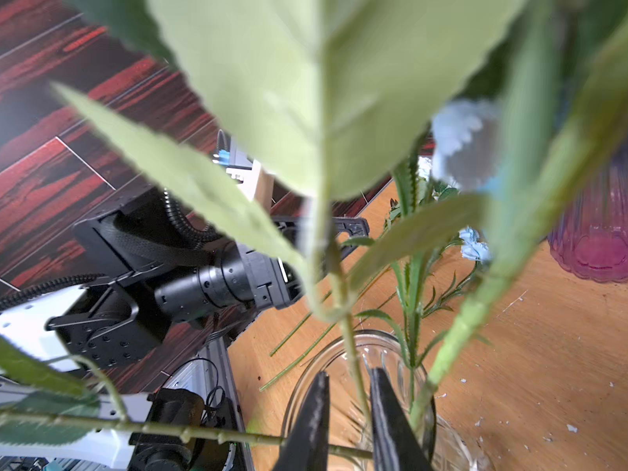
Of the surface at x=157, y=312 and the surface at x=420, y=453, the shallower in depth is the surface at x=420, y=453.
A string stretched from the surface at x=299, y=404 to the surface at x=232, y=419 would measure 489 millimetres.
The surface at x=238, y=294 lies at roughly 255 millimetres from the camera.
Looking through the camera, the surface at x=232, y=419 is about 478 millimetres away.
